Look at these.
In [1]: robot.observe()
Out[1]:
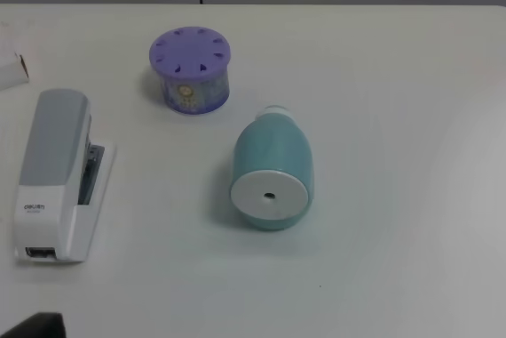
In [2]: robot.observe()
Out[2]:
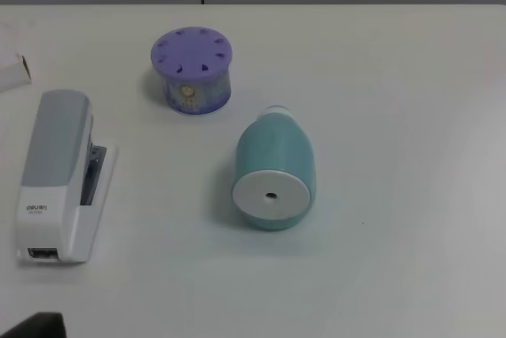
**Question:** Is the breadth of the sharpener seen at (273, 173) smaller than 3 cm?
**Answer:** No

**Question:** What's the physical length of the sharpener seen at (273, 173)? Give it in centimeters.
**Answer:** 10.1 cm

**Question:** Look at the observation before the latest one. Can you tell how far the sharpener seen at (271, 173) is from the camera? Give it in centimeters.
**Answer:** 38.9 cm

